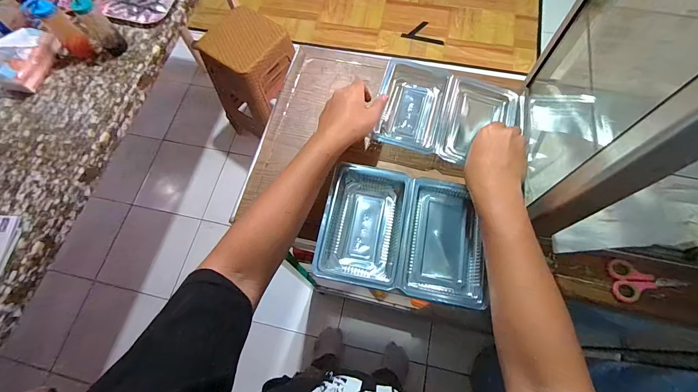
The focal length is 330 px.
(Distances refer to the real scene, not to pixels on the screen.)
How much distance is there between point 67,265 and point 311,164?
1717 mm

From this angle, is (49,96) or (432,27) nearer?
(49,96)

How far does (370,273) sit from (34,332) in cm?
178.2

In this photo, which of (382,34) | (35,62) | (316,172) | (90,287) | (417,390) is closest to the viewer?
(316,172)

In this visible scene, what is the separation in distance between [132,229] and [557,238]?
76.84 inches

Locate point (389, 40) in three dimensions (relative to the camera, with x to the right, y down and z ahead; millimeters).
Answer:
(255, -968, 2066)

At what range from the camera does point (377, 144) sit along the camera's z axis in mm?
595

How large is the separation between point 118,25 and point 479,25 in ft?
6.369

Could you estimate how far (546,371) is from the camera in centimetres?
33.7

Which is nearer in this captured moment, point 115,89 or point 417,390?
point 115,89

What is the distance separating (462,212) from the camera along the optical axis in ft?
1.695

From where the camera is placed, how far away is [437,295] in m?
0.465

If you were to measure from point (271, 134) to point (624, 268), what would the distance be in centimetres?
60.7

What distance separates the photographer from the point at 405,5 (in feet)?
7.198

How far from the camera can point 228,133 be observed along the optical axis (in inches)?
73.15

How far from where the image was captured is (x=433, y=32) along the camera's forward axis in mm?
2121

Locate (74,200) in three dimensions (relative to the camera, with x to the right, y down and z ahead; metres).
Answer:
(-0.782, 0.014, 0.944)

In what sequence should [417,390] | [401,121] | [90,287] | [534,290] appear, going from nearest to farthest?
[534,290]
[401,121]
[417,390]
[90,287]

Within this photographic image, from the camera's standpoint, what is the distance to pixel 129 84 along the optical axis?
108.2cm

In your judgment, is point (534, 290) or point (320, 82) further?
point (320, 82)

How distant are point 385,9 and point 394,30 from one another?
18.6 cm

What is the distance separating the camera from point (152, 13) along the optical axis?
119.6 cm

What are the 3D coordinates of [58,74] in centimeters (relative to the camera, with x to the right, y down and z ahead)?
(-95.1, -39.8, 108.4)
